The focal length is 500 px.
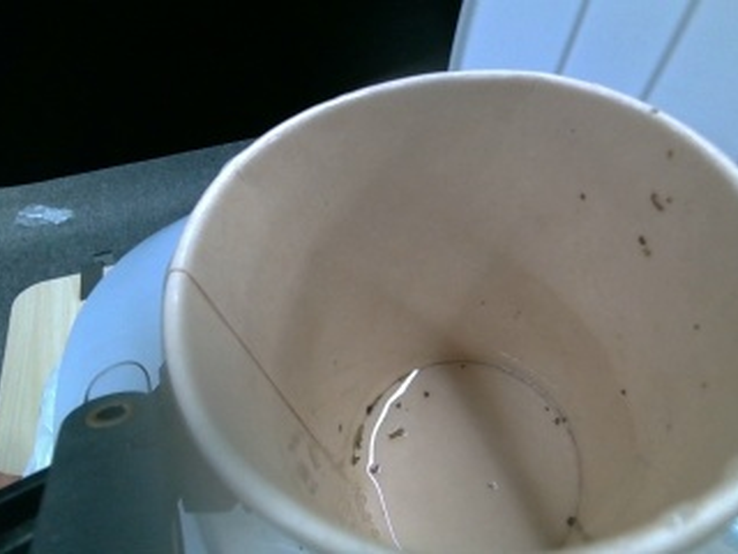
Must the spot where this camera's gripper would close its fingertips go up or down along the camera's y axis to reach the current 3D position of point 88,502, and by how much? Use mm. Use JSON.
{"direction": "down", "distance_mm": 17}

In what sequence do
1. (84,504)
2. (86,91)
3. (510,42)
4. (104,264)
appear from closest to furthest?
(84,504) < (510,42) < (104,264) < (86,91)

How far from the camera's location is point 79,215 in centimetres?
153.2

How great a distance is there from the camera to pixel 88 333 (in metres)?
0.18

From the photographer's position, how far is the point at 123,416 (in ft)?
0.22

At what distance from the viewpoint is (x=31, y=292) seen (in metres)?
0.51

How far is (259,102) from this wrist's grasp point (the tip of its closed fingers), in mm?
1304

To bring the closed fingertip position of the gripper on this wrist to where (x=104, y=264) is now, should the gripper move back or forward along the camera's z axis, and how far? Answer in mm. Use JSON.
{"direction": "forward", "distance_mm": 416}

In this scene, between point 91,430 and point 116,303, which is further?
point 116,303

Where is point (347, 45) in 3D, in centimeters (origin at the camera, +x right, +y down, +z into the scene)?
(-5.2, -57.0, 123.2)

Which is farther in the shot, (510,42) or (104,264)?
(104,264)

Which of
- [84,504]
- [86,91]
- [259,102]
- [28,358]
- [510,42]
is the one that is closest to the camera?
[84,504]

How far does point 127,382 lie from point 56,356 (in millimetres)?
367

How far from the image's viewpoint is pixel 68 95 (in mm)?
1155

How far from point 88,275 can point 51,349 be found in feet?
0.28

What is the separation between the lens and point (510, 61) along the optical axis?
0.590ft

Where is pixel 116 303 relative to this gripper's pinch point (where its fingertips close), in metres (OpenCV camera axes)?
(-0.105, 0.003, 0.071)

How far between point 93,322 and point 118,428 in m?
0.13

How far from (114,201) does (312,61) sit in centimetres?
77.0

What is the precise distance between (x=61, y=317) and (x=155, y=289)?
0.38 metres

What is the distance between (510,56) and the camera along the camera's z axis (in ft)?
0.59

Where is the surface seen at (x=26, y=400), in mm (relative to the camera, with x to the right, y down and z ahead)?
(-286, 104, 436)

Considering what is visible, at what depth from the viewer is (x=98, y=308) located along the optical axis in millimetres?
183

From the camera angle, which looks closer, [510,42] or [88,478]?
[88,478]

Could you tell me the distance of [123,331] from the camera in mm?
174

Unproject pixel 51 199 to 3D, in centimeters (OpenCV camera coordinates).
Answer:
(-95.9, -23.5, 157.5)

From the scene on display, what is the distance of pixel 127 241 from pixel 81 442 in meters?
1.55
